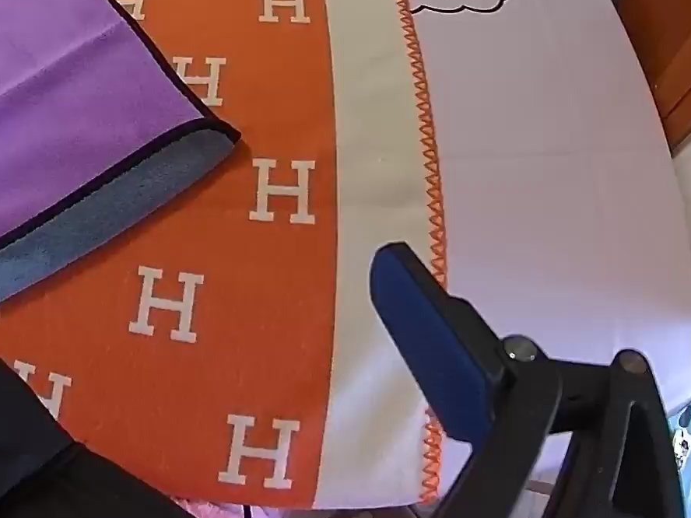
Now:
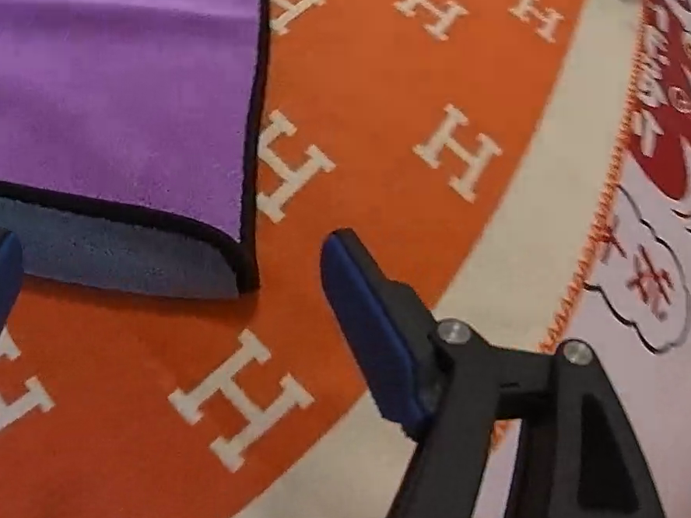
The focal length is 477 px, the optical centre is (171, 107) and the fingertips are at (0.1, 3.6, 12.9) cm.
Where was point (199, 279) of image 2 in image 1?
[211, 152]
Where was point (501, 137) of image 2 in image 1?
out of view
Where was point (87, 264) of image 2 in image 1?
[153, 193]
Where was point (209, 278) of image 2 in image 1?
[215, 147]
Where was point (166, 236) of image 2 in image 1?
[179, 142]
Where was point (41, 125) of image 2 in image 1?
[60, 158]
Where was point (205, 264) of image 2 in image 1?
[208, 140]
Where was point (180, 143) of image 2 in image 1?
[145, 106]
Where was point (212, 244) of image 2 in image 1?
[203, 128]
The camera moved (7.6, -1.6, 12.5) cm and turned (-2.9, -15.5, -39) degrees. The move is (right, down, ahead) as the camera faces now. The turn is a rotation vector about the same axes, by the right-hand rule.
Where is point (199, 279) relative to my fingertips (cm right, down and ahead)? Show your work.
In image 1: (211, 152)
Lens distortion: small
With the camera's turn undone = (211, 152) rotated by (2.9, 15.5, 39) degrees = (304, 191)
Parallax in x = 304 − 199 = 105 px
Pixels from centre = 304 − 171 = 133 px
Depth = (focal length × move right − pixels from centre × move ahead) / parallax = (477 × 7.6 − 133 × 12.5) / 105 = (3625.2 − 1662.5) / 105 = 1962.7 / 105 = 18.7 cm
Right of the camera ≈ 1.1 cm
Down from the camera ≈ 7.1 cm
Offset = (right, down, depth) − fingertips = (1.1, 7.1, 18.7) − (0.1, 3.6, 12.9) = (1.0, 3.5, 5.8) cm
Between the fingers? no
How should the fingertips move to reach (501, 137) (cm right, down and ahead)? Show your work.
In image 1: out of view, so can't triangulate
Estimated depth ≈ 23.2 cm
Right of the camera ≈ 19.4 cm
Down from the camera ≈ 1.8 cm
Offset = (right, down, depth) − fingertips = (19.4, 1.8, 23.2) − (0.1, 3.6, 12.9) = (19.3, -1.8, 10.3) cm
Between the fingers? no
